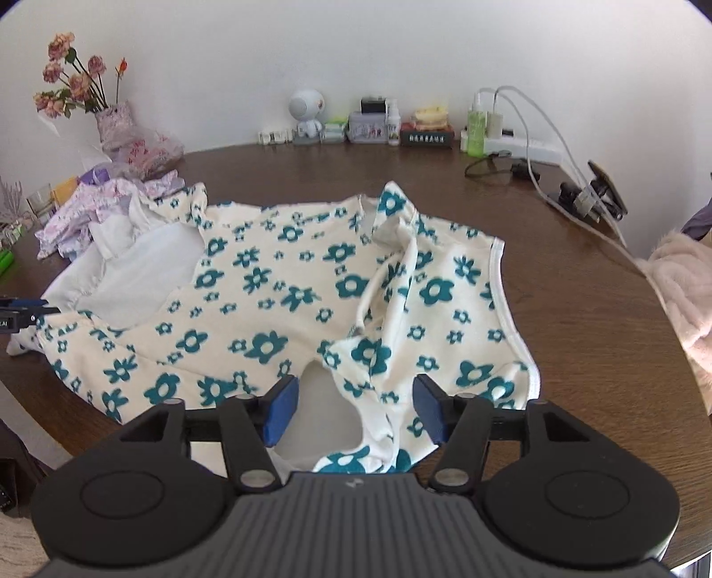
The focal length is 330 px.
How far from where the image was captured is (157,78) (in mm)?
698

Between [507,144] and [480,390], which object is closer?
[480,390]

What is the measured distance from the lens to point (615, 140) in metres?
0.544

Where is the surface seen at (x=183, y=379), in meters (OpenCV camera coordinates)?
(-0.123, 0.055, 0.208)

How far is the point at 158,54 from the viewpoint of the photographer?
0.644 m

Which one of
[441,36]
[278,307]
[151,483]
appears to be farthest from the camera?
[441,36]

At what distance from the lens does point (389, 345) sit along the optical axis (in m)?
0.210

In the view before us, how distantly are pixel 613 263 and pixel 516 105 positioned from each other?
0.497 m

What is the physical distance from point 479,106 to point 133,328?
2.069ft

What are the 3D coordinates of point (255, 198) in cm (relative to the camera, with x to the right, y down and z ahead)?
(-15.2, -15.4, 46.5)

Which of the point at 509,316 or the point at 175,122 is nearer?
the point at 509,316

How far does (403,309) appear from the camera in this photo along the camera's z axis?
0.821 ft

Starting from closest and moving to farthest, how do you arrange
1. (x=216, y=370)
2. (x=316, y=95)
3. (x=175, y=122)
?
(x=216, y=370)
(x=316, y=95)
(x=175, y=122)

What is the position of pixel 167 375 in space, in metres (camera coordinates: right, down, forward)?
(-0.139, 0.054, 0.210)

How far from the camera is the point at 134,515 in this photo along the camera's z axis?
0.037 m

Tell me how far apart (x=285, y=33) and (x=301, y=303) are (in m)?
0.730

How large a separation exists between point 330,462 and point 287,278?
0.625ft

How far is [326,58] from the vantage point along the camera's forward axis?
24.49 inches

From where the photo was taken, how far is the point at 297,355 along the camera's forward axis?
0.731 ft

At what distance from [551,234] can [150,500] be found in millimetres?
414

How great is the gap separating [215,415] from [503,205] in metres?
0.422

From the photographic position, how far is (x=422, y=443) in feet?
0.546

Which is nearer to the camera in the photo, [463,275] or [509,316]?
[509,316]
